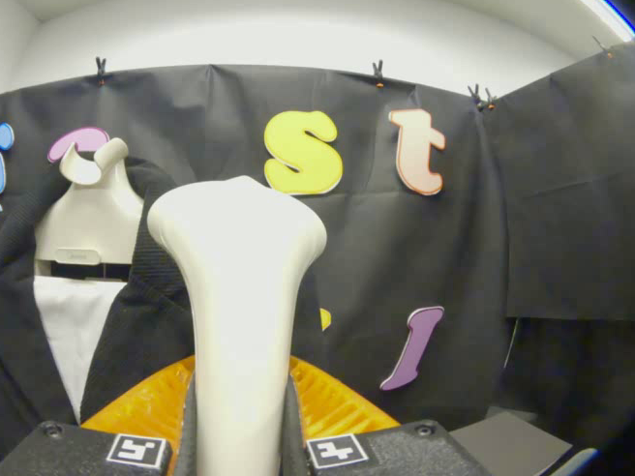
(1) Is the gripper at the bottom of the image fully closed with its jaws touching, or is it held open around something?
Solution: The gripper is held open around a white object.
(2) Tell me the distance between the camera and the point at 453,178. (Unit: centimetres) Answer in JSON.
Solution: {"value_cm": 81.9}
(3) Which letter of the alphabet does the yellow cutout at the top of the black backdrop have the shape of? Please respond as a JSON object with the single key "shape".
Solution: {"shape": "S"}
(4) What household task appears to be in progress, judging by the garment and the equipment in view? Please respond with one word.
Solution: Steaming
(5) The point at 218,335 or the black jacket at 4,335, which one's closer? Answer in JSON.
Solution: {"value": "point at 218,335"}
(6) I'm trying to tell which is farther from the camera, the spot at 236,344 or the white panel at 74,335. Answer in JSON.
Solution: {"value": "white panel"}
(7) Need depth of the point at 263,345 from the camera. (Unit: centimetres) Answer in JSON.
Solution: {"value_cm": 11.1}
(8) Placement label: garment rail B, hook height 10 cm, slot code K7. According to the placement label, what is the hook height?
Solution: The hook height stated on the label is 10 cm.
